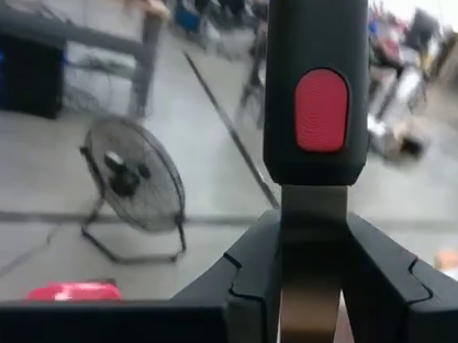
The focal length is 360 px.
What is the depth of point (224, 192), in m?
2.358
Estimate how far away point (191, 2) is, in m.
4.477
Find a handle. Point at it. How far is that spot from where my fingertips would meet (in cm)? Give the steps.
Where the fingertips would meet: at (310, 235), depth ~ 11.0 cm
Handle: at (315, 77), depth ~ 9.0 cm
Ahead = object depth - fingertip depth = 9.0 - 11.0 = -2.0 cm
Right of the fingertips ~ 0.0 cm
Down from the fingertips ~ -4.3 cm
Straight-line distance = sqrt(ahead**2 + right**2 + down**2) = sqrt((-2.0)**2 + 0.0**2 + (-4.3)**2) = 4.7 cm
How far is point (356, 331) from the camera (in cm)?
8.7
